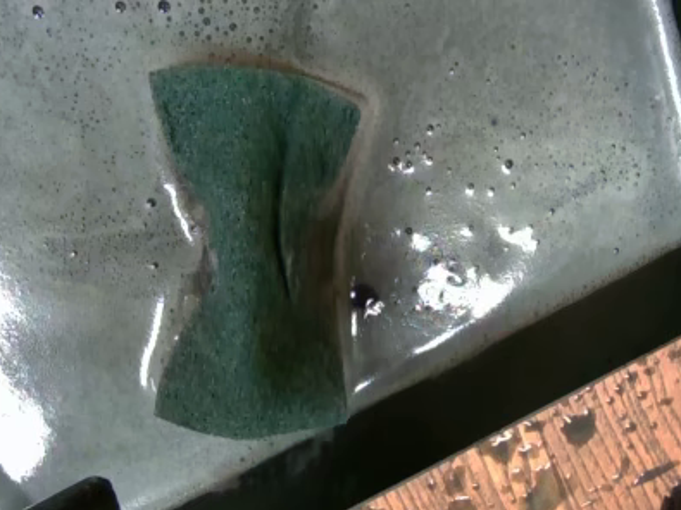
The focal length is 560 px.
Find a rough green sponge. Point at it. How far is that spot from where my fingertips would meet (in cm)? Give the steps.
Where the fingertips would meet: at (384, 509), depth ~ 9.5 cm
Rough green sponge: at (259, 128), depth ~ 12.5 cm
Forward = object depth - fingertip depth = 12.5 - 9.5 = 3.0 cm
Right of the fingertips ~ -2.8 cm
Down from the fingertips ~ -7.5 cm
Straight-line distance = sqrt(forward**2 + right**2 + down**2) = sqrt(3.0**2 + (-2.8)**2 + (-7.5)**2) = 8.5 cm
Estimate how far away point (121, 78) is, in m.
0.142
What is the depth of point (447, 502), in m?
0.204
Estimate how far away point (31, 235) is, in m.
0.148
